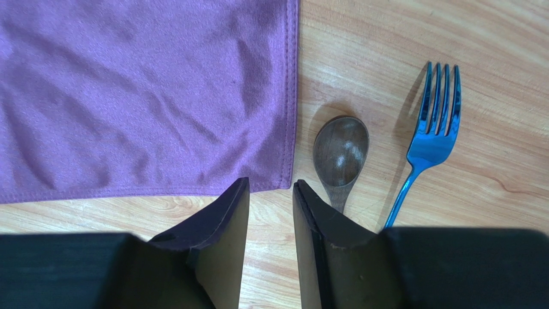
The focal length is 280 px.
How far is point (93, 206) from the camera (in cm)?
19.9
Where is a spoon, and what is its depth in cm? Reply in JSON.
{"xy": [342, 142], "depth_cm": 15.8}
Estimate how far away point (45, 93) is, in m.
0.164
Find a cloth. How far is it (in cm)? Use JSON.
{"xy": [149, 83], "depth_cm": 16.0}
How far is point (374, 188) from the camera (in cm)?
18.6
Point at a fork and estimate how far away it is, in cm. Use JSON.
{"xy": [433, 140], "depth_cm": 15.3}
